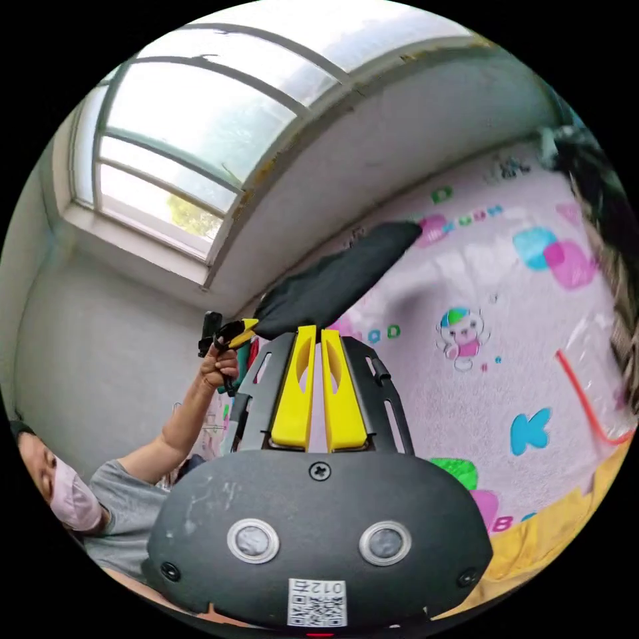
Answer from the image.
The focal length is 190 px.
<question>Estimate the distance between the camera and pixel x=384, y=334.</question>
<answer>around 599 mm</answer>
<question>Kindly provide the distance between pixel x=343, y=188 and pixel x=384, y=334.</question>
<answer>around 764 mm</answer>
<question>Can you tell if pixel x=185, y=291 is closer to the camera than pixel x=159, y=262? True or false?</question>
<answer>false</answer>
<question>What's the camera depth reading for pixel x=369, y=326?</question>
<answer>around 659 mm</answer>
<question>If I'm looking through this camera, how far away is pixel x=407, y=202?</question>
<answer>around 726 mm</answer>
<question>In three-dimensional space, how far apart are pixel x=369, y=326 and pixel x=209, y=267?</question>
<answer>around 1813 mm</answer>
<question>Given pixel x=209, y=267 and pixel x=343, y=188, return the one closer to the camera.</question>
<answer>pixel x=343, y=188</answer>
